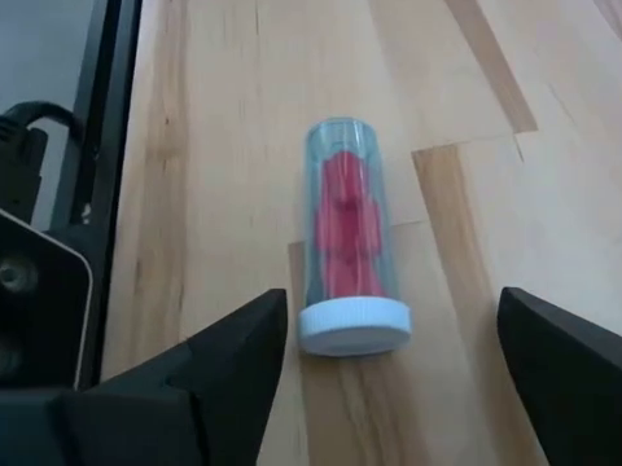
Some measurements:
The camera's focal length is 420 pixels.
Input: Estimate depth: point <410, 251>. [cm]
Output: 12.2 centimeters
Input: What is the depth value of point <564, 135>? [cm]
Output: 13.1 centimeters
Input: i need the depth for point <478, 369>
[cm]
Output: 10.4 centimeters
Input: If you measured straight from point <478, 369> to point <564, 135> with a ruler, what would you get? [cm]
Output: 8.3 centimeters
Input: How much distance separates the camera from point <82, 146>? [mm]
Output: 160 millimeters
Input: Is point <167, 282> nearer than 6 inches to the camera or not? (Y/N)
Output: Y
